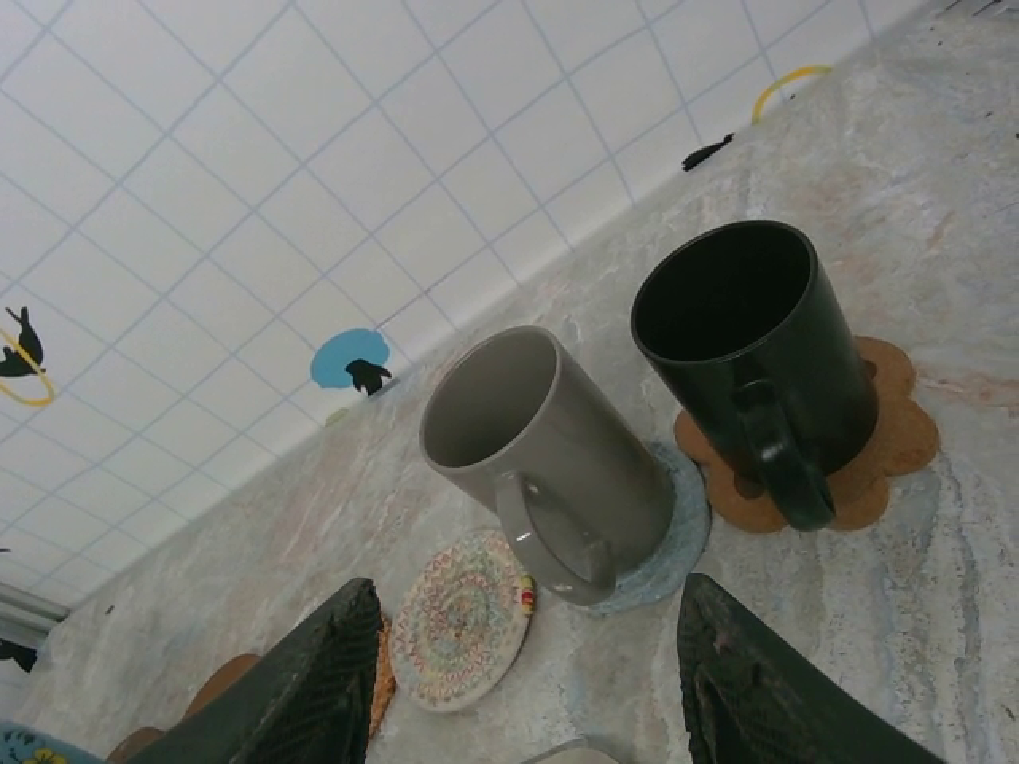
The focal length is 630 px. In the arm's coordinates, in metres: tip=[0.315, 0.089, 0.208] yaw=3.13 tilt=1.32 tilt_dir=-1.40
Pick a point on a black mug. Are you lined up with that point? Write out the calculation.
Black mug: pixel (757, 358)
Spot straight below the gripper: below the image
Offset right in the image ≈ 0.033 m
Offset up in the image ≈ 0.129 m
Image right, in the arm's axes = (cos(yaw), sin(yaw)) = (cos(3.13), sin(3.13)) = (-1.000, 0.012)
Image up, in the arm's axes = (-sin(yaw), cos(yaw)) = (-0.012, -1.000)
Move = offset right × image right + offset up × image up = 0.033 × (-1.000, 0.012) + 0.129 × (-0.012, -1.000) = (-0.035, -0.129) m
Target = tip + move = (0.315, 0.089) + (-0.035, -0.129) = (0.280, -0.040) m
Length of the move = √((-0.035)² + (-0.129)²) = 0.134 m
Lined up (within 0.02 m)? 0.134 ≥ 0.02, so no
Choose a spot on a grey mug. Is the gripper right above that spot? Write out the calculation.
Grey mug: pixel (550, 438)
Spot straight below the gripper: below the image
Offset right in the image ≈ -0.052 m
Offset up in the image ≈ 0.124 m
Image right, in the arm's axes = (cos(yaw), sin(yaw)) = (cos(3.13), sin(3.13)) = (-1.000, 0.012)
Image up, in the arm's axes = (-sin(yaw), cos(yaw)) = (-0.012, -1.000)
Move = offset right × image right + offset up × image up = -0.052 × (-1.000, 0.012) + 0.124 × (-0.012, -1.000) = (0.051, -0.125) m
Target = tip + move = (0.315, 0.089) + (0.051, -0.125) = (0.366, -0.036) m
Length of the move = √(0.051² + (-0.125)²) = 0.135 m
Lined up (within 0.02 m)? 0.135 ≥ 0.02, so no
